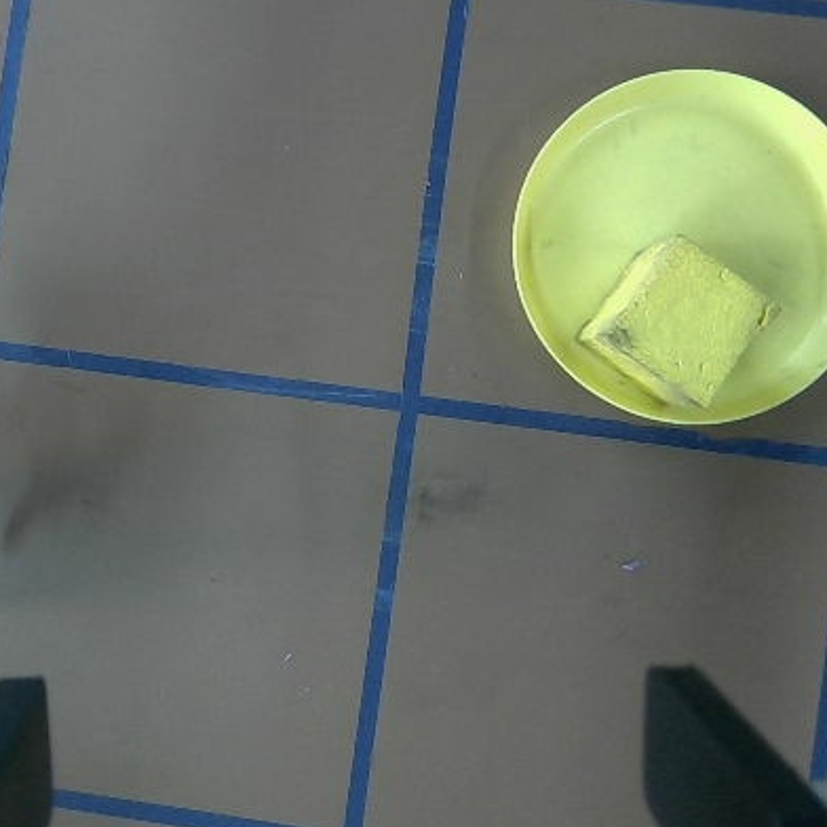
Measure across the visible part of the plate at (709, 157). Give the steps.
True size ≈ 18.4 cm
Opposite edges: (694, 70), (694, 422)
Size in pixels = 422 - 70 = 352 px
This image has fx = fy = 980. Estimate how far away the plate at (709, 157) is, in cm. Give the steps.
Depth = focal length · true size / size in pixels = 980 · 18.4 / 352 = 51.2 cm
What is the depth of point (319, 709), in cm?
52.4
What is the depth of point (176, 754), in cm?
52.7
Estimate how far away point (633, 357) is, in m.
0.458
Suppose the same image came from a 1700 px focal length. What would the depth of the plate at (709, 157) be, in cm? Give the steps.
Depth = focal length · true size / size in pixels = 1700 · 18.4 / 352 = 88.9 cm
